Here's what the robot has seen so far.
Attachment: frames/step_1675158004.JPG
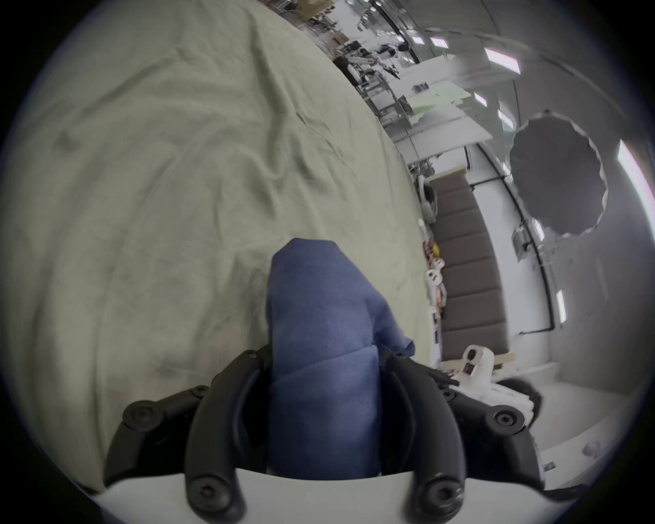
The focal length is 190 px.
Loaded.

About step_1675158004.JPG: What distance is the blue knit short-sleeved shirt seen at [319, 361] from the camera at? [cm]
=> 7.8 cm
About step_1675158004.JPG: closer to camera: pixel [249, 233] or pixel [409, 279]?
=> pixel [249, 233]
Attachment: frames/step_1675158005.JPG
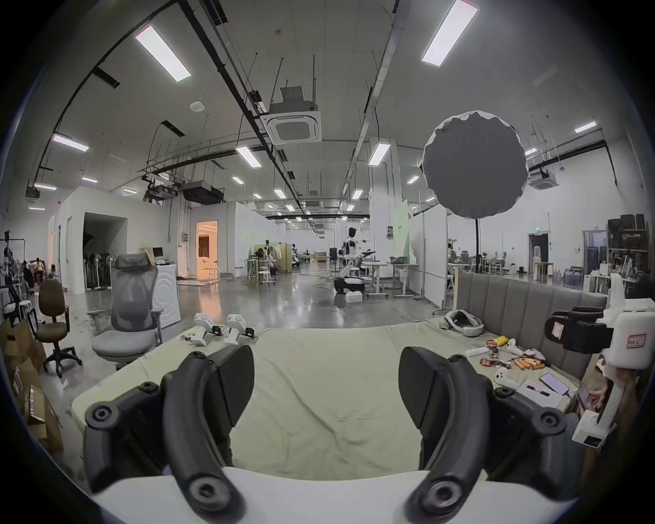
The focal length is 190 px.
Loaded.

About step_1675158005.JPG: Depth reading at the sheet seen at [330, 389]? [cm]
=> 61.6 cm
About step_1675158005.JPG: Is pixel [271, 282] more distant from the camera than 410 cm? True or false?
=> true
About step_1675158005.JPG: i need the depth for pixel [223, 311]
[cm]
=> 304.4 cm
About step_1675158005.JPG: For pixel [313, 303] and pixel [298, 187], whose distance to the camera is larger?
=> pixel [298, 187]
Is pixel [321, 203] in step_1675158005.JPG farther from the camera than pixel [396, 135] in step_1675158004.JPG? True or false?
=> true
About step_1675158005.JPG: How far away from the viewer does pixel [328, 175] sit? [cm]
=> 799.4 cm
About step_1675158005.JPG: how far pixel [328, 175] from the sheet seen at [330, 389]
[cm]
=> 854.0 cm
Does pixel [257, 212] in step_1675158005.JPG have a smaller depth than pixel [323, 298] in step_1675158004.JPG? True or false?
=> false
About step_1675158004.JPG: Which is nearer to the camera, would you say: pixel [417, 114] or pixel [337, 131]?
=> pixel [337, 131]
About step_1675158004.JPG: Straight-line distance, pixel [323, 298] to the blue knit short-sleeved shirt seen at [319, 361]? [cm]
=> 3.1 cm
